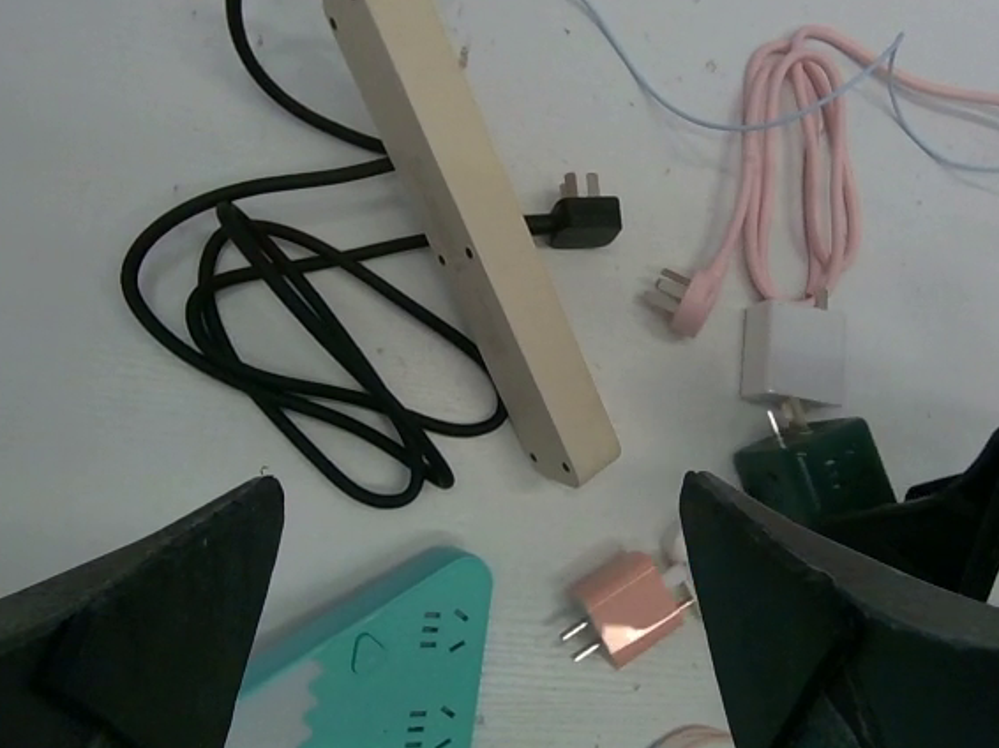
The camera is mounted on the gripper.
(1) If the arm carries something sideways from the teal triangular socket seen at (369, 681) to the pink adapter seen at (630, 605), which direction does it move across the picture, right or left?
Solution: right
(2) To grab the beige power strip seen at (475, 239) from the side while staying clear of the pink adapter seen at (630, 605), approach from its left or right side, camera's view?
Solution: left
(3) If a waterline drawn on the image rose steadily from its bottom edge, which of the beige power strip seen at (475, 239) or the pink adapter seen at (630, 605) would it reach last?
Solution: the beige power strip
